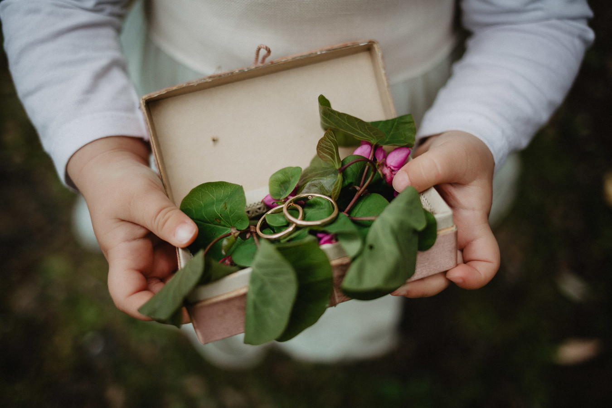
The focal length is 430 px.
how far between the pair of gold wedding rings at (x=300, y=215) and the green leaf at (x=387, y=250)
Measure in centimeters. ~3.7 cm
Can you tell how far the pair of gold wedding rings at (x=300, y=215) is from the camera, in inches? 6.4 in.
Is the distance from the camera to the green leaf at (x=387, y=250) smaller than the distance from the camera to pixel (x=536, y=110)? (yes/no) yes
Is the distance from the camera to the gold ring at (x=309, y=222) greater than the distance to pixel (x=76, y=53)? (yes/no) no
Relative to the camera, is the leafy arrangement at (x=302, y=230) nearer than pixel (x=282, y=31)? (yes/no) yes
